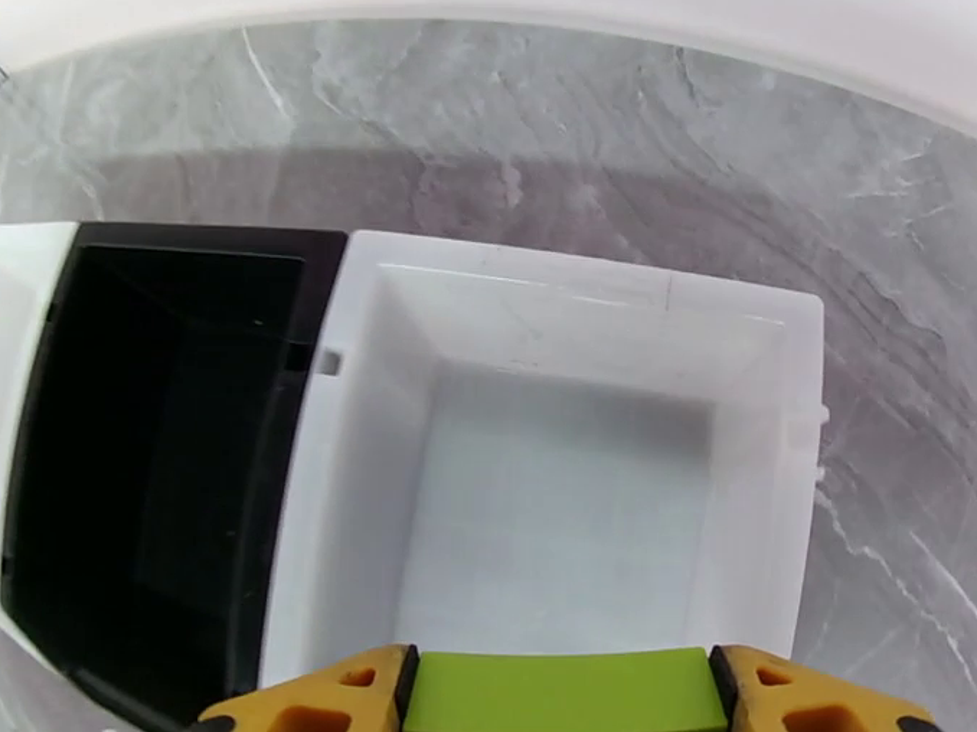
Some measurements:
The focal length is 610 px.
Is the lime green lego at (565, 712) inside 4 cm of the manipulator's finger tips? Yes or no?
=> Yes
